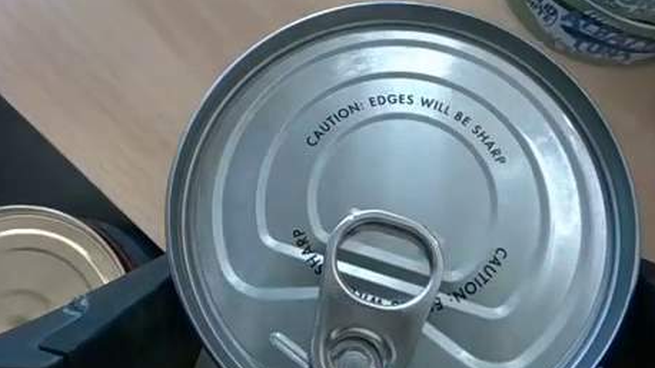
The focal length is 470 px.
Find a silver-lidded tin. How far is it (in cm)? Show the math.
Pixel: (404, 206)
Endpoints: (168, 221), (637, 221)
Apparent size = 637 - 168 = 469 px
True size ≈ 8.4 cm
Depth = focal length * true size / apparent size = 470 * 8.4 / 469 = 8.4 cm
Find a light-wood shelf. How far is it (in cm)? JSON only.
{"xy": [119, 57], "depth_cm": 16.8}
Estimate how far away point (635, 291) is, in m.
0.081
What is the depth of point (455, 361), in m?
0.080
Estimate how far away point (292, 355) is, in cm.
8.1
